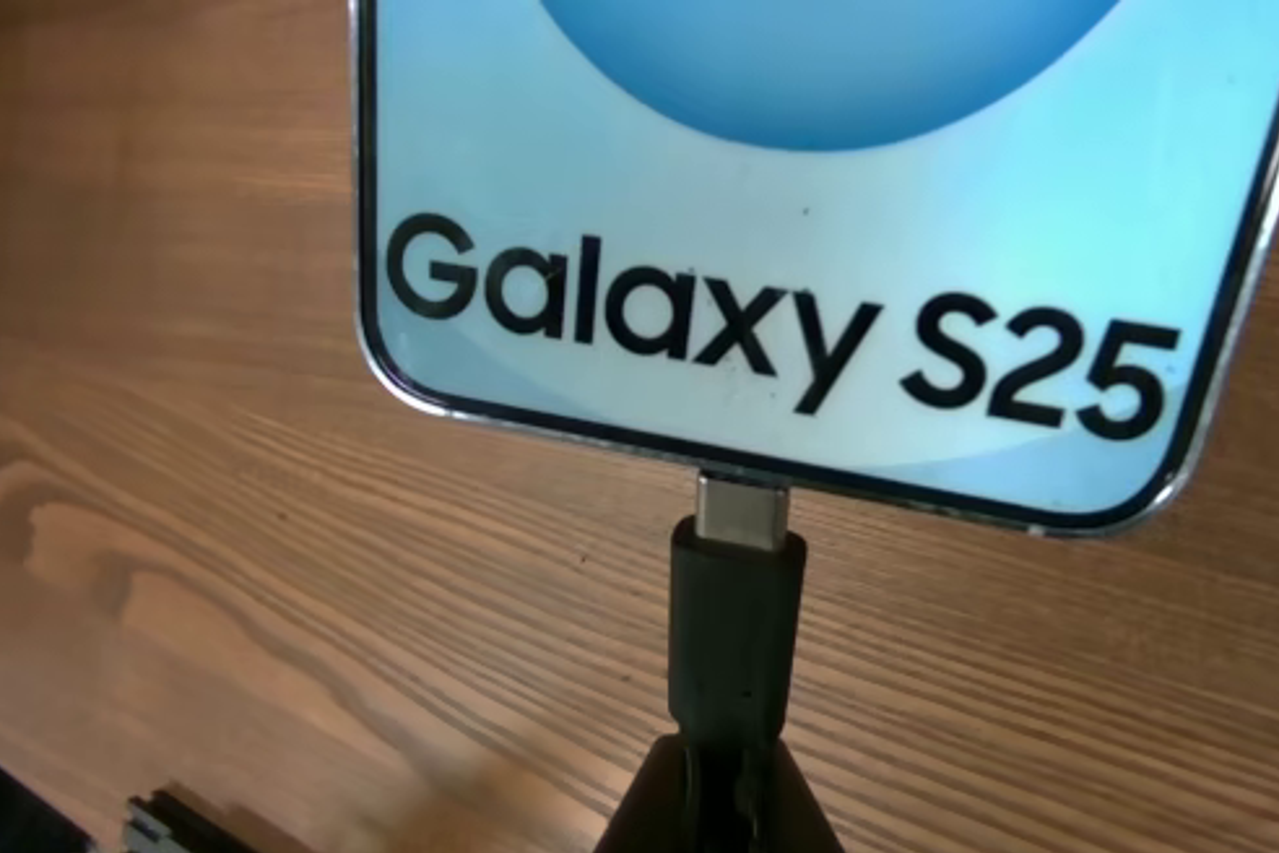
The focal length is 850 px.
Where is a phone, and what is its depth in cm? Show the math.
Pixel: (830, 245)
Endpoints: (360, 266), (1259, 266)
Size in the image = 1259 - 360 = 899 px
Real size ≈ 6.8 cm
Distance from the camera = focal length × real size / size in the image = 850 × 6.8 / 899 = 6.4 cm
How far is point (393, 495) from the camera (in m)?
0.414
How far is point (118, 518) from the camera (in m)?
0.526
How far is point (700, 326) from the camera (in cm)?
6.5
